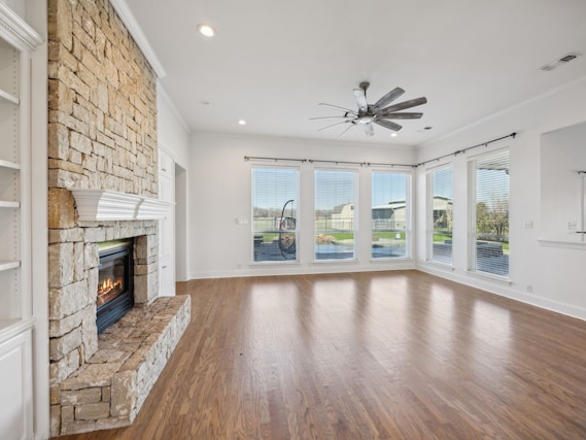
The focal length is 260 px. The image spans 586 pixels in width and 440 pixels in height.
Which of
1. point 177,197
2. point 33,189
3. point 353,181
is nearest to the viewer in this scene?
point 33,189

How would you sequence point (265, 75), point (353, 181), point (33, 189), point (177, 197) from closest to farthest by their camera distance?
point (33, 189), point (265, 75), point (177, 197), point (353, 181)

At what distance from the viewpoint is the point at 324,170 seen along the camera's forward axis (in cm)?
622

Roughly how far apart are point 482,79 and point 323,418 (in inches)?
167

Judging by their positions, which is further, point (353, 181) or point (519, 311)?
point (353, 181)

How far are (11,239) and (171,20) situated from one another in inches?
86.0

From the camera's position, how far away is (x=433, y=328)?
3.08m

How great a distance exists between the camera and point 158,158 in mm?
3583

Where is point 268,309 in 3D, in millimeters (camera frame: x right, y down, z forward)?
(-347, 1287, 3781)

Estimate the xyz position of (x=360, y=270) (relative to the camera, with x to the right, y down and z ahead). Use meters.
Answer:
(1.69, 1.24, 6.37)

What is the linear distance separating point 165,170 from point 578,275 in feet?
19.8

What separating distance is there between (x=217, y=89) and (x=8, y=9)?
8.28 ft

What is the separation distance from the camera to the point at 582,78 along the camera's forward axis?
3217mm

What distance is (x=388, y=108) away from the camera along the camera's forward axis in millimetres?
3260

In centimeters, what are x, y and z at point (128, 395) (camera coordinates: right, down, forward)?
(-103, 110, 170)

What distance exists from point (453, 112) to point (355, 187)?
2549mm

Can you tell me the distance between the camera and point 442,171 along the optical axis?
590 cm

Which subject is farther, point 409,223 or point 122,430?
point 409,223

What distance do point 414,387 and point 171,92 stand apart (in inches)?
181

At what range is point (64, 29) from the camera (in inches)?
65.9

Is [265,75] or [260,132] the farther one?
[260,132]

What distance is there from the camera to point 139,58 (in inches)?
109

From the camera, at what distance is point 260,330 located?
3098 millimetres
